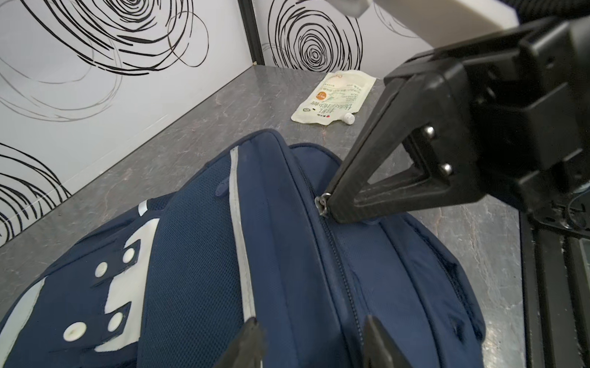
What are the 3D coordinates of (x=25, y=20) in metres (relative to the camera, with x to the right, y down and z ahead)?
(-0.431, -0.247, 0.435)

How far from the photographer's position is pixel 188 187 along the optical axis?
0.249 m

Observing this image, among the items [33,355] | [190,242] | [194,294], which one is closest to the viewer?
[194,294]

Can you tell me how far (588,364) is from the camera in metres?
0.210

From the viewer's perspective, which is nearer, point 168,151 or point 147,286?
point 147,286

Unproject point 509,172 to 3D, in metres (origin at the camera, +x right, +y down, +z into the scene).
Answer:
(0.094, -0.005, 0.101)

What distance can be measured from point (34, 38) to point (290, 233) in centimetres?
58.1

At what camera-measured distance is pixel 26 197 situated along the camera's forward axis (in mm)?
483

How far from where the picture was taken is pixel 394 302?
0.130 m

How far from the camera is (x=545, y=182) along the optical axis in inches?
3.74

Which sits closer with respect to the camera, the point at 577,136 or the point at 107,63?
the point at 577,136

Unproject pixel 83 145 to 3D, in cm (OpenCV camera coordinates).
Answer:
(-42.3, -7.3, 53.2)

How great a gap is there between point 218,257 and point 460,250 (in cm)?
29.4

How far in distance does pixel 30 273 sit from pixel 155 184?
0.649ft

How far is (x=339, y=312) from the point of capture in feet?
0.372

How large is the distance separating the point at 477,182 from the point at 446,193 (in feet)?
0.050

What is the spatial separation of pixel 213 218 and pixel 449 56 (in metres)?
0.190

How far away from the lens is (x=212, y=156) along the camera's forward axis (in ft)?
1.692

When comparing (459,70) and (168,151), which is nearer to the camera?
(459,70)

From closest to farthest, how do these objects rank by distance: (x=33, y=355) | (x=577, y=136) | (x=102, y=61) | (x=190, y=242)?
(x=577, y=136)
(x=190, y=242)
(x=33, y=355)
(x=102, y=61)

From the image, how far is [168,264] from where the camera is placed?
20.6cm

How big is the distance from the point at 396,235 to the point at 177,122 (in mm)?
614

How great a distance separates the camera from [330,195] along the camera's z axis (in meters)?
0.141
